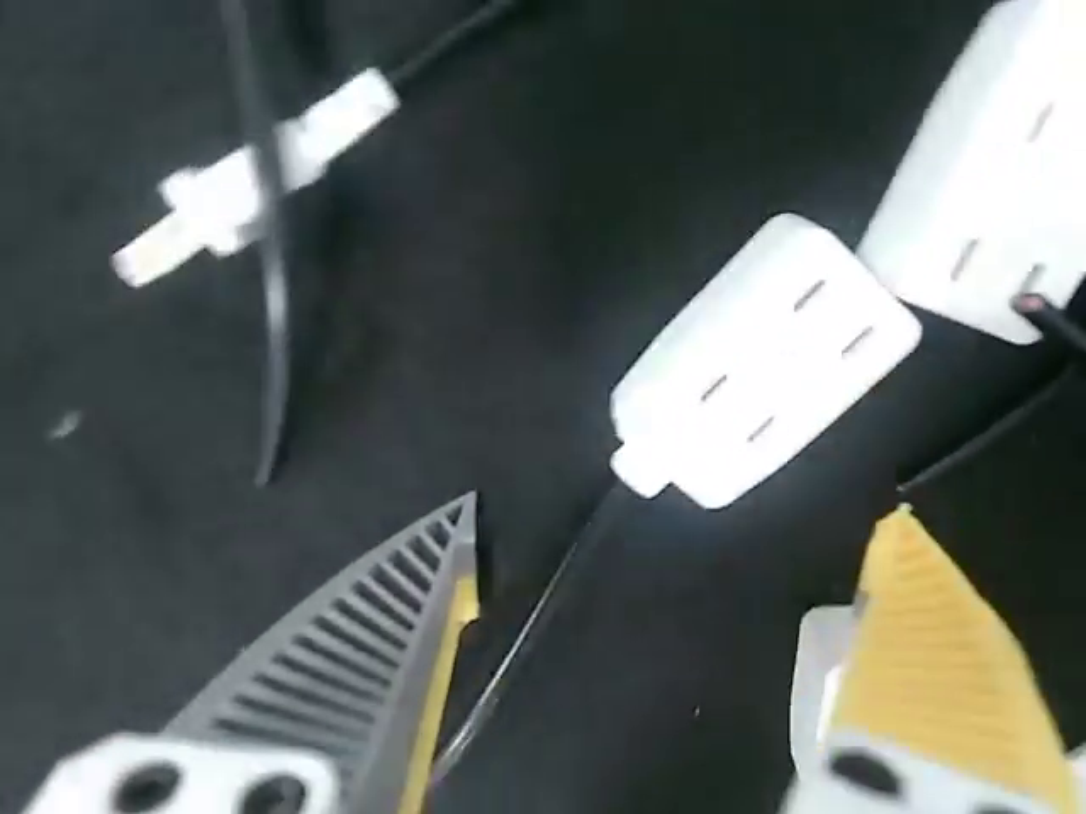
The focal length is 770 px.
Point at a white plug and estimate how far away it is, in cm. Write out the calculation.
Position in the image: (793, 331)
Endpoints: (634, 491), (861, 265)
Apparent size = √((861 − 634)² + (491 − 265)²) = 320 px
Real size ≈ 5.6 cm
Distance from the camera = focal length × real size ÷ apparent size = 770 × 5.6 ÷ 320 = 13.5 cm
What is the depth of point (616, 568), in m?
0.170
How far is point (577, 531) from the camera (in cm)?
16.6
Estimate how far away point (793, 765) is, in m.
0.191
